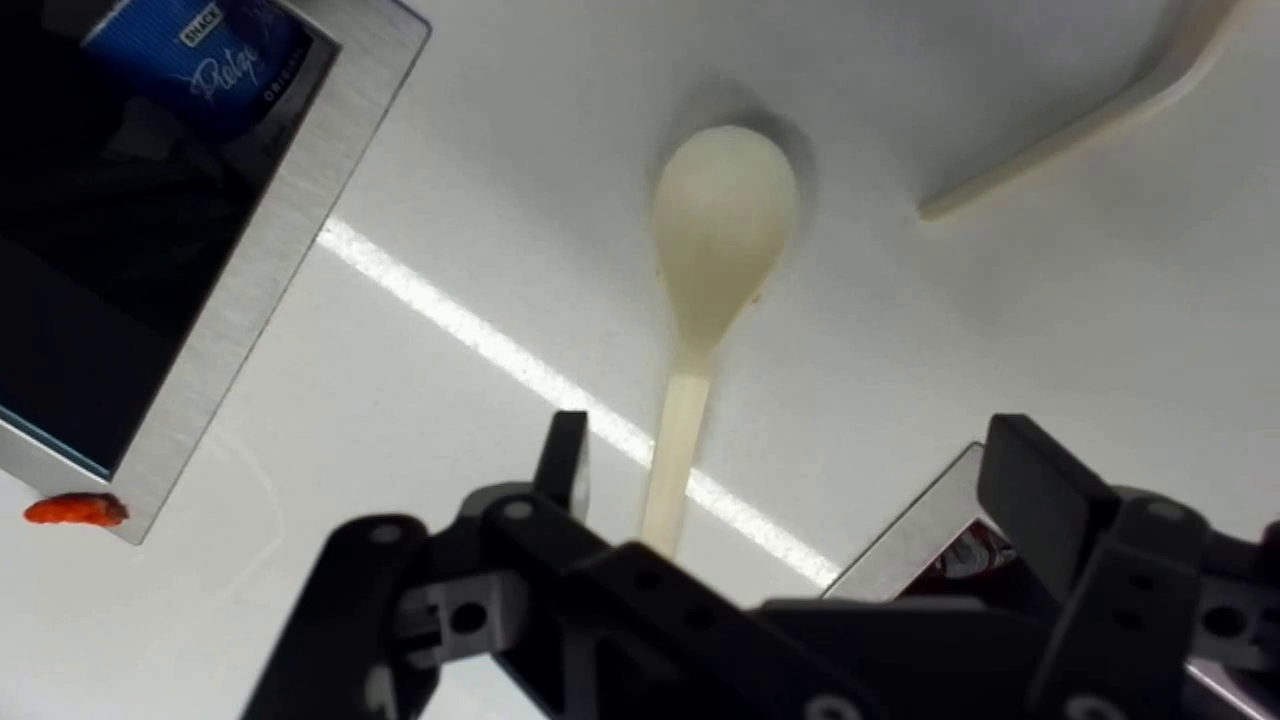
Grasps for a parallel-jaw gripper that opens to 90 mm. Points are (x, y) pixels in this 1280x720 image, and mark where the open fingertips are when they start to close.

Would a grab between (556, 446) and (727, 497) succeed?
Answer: No

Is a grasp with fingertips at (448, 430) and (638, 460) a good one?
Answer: No

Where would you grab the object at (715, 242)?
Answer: [[622, 205], [813, 262]]

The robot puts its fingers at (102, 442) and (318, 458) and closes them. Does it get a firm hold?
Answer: No

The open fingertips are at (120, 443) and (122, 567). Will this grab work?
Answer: No

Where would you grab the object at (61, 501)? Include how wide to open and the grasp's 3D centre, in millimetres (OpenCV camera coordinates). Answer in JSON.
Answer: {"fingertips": [[76, 456], [85, 543]], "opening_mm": 31, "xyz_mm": [-175, 43, 227]}

